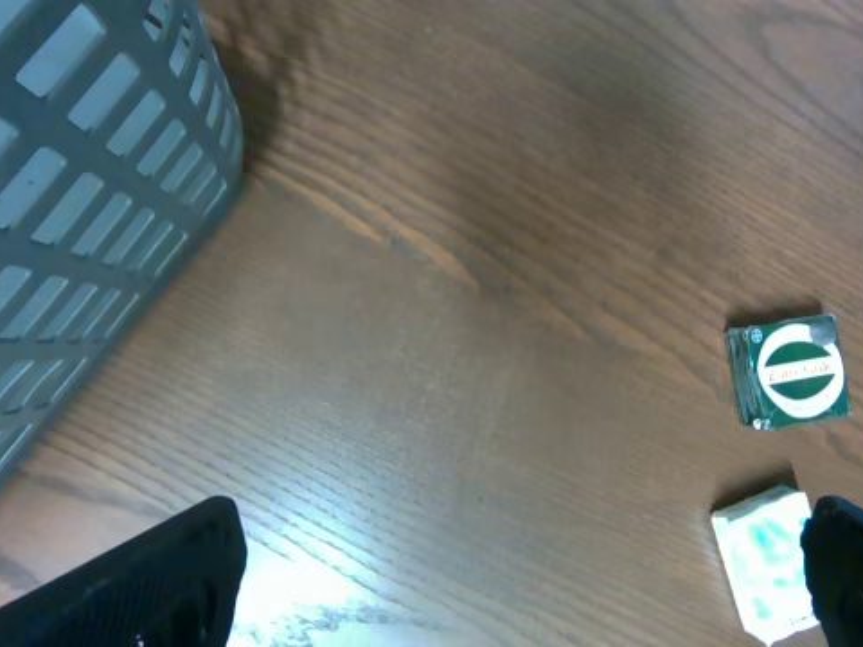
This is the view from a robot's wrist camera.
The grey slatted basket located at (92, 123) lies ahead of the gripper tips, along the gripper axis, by 0.111 m.
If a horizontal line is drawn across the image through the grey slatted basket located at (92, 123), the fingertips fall below it.
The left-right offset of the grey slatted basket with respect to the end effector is 0.127 m to the left.
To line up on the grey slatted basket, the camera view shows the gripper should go up.
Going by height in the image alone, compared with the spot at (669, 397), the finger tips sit lower.
